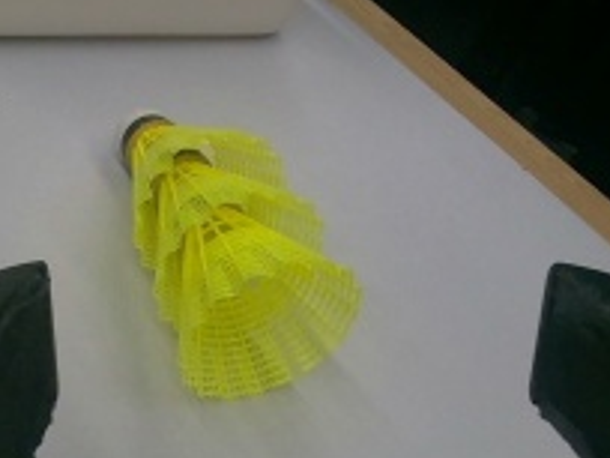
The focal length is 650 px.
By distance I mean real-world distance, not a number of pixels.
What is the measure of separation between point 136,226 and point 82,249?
2.4cm

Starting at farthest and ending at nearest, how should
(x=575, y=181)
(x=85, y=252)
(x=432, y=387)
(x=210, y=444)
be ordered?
(x=575, y=181), (x=432, y=387), (x=85, y=252), (x=210, y=444)

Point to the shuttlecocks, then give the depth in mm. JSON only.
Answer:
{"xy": [240, 270], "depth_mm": 202}

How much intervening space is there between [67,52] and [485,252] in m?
0.241

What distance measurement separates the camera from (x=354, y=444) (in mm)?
231

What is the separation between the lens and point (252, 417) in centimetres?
22.1

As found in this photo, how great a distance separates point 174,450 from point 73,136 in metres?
0.154

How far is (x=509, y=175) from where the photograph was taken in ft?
1.380

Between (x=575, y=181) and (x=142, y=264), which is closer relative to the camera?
(x=142, y=264)

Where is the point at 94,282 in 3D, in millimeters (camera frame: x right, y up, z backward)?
(-78, -20, -233)

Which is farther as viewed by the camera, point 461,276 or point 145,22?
point 145,22

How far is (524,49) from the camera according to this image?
59.90 inches

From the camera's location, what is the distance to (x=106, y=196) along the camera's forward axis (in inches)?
10.54

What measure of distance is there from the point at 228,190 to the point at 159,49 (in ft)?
0.592

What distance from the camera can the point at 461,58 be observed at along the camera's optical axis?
5.237 ft

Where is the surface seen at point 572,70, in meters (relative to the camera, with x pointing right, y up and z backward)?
(0.616, 0.367, -1.597)

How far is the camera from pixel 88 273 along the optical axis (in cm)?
23.5

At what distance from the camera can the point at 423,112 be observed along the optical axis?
0.437 meters
